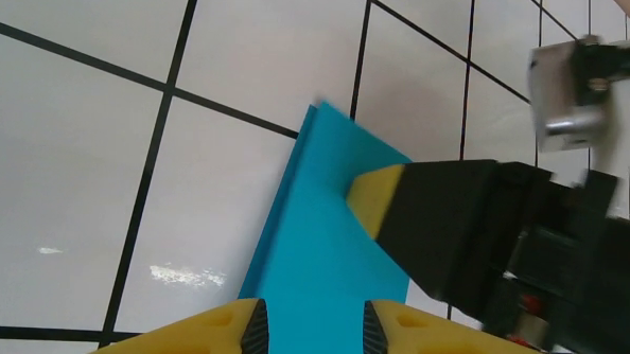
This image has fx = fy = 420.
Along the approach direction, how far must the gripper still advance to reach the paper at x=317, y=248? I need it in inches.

3.9 in more.

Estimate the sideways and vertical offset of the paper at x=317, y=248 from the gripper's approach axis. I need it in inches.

The gripper should go 0.1 in right and 2.3 in down.

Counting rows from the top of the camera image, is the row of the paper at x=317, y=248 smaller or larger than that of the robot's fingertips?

The row number is smaller for the paper at x=317, y=248.

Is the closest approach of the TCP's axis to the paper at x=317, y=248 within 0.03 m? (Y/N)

N.

